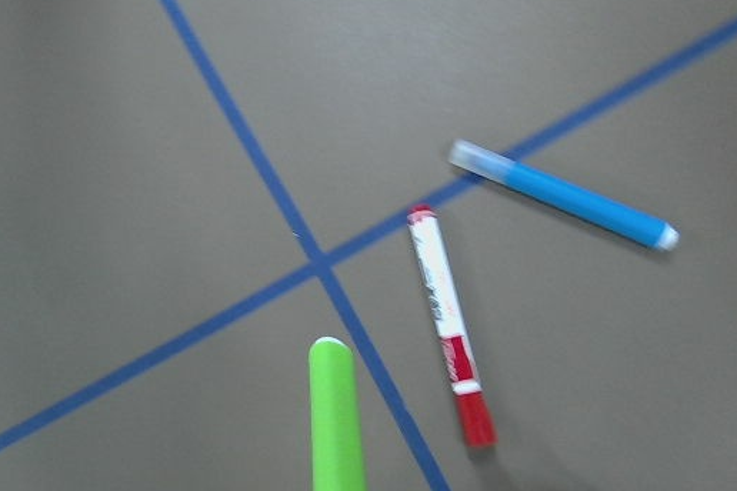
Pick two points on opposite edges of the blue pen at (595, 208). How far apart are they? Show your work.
True size: about 14.0 cm
Edges: (452, 148), (676, 242)
Size in the image = sqrt((676 - 452)^2 + (242 - 148)^2) = 243 px
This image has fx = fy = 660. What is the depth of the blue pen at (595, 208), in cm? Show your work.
Depth = focal length * true size / size in the image = 660 * 14.0 / 243 = 38.0 cm
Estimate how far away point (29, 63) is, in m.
0.489
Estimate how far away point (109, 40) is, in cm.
47.9
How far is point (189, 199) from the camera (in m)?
0.447
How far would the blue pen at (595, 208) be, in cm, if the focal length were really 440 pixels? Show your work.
Depth = focal length * true size / size in the image = 440 * 14.0 / 243 = 25.3 cm
